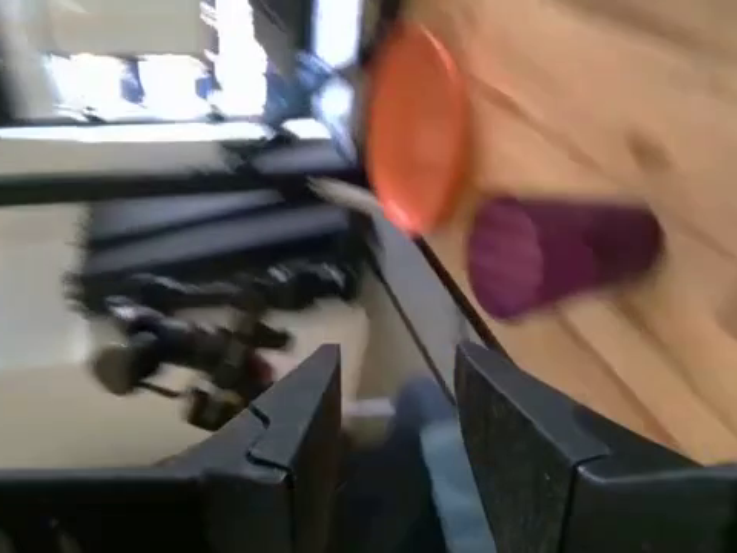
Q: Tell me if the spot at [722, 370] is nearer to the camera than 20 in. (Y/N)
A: Y
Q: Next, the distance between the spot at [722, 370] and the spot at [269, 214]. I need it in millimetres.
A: 2121 mm
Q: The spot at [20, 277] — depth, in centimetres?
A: 278.0 cm
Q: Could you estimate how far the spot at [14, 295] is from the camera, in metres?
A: 2.717 m
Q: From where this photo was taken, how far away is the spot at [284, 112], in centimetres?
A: 72.1 cm
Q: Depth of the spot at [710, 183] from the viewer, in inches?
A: 12.3 in
